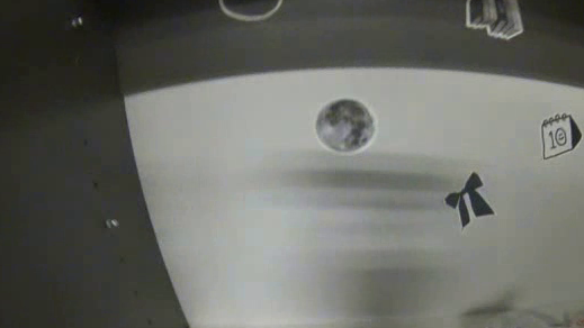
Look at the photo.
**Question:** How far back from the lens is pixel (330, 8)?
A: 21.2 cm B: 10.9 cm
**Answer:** A

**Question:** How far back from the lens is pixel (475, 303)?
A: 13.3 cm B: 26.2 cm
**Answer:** B

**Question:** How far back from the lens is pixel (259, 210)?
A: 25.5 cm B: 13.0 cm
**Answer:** A

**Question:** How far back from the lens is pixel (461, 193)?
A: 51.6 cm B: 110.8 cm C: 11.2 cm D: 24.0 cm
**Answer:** D

